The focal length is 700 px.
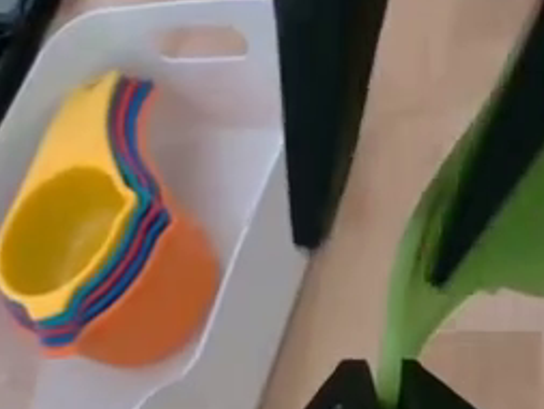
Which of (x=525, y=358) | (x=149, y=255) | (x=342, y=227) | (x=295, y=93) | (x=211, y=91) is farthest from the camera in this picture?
(x=211, y=91)

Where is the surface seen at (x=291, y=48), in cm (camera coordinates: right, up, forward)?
(0.3, 2.4, 11.0)

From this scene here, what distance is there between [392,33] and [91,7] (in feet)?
0.766

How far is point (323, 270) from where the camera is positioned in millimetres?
308

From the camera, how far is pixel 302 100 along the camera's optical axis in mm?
112

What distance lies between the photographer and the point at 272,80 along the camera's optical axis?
32.5cm

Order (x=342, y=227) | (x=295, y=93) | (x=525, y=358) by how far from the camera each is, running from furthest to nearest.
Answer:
1. (x=342, y=227)
2. (x=525, y=358)
3. (x=295, y=93)

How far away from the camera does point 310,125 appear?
0.368 feet

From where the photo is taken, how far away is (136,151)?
305mm

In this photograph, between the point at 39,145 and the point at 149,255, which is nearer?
the point at 149,255

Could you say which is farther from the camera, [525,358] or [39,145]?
[39,145]

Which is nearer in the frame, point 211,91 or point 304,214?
point 304,214

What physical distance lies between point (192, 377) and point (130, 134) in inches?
4.83

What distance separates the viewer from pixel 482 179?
10.3cm

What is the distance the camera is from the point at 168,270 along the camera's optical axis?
0.281m

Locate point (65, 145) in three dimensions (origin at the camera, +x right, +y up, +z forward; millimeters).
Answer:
(-89, 25, 315)

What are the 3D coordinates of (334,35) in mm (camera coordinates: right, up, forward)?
(10, 25, 107)

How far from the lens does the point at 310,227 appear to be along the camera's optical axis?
0.117 metres

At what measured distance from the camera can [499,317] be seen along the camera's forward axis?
0.261 metres

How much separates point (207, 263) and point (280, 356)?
51 mm

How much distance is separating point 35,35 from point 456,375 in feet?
1.247

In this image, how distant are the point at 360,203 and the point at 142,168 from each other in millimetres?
97

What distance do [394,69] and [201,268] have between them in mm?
143
